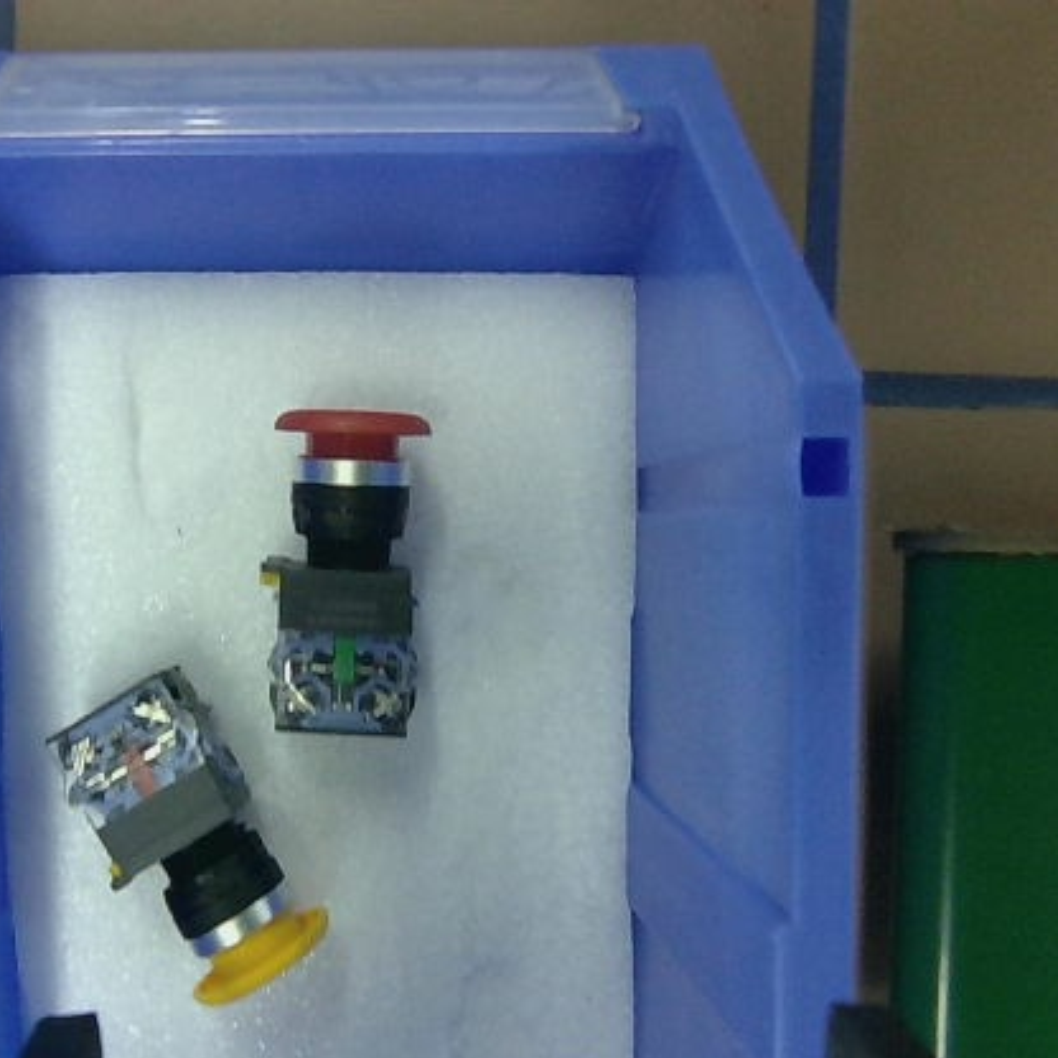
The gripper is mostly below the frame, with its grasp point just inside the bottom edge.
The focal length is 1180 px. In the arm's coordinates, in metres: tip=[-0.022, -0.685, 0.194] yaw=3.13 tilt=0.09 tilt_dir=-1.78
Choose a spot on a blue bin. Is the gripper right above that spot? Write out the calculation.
Blue bin: at (586, 164)
Spot straight below the gripper: (404, 813)
Offset right in the picture ≈ 0.043 m
Offset up in the picture ≈ 0.160 m
Picture right, in the arm's axes = (cos(yaw), sin(yaw)) = (cos(3.13), sin(3.13)) = (-1.000, 0.012)
Picture up, in the arm's axes = (-sin(yaw), cos(yaw)) = (-0.012, -1.000)
Move = offset right × picture right + offset up × picture up = 0.043 × (-1.000, 0.012) + 0.160 × (-0.012, -1.000) = (-0.045, -0.159) m
New position = tip + move = (-0.022, -0.685) + (-0.045, -0.159) = (-0.067, -0.844) m
Length of the move = √((-0.045)² + (-0.159)²) = 0.165 m
Lined up (within 0.02 m)? 0.165 ≥ 0.02, so no
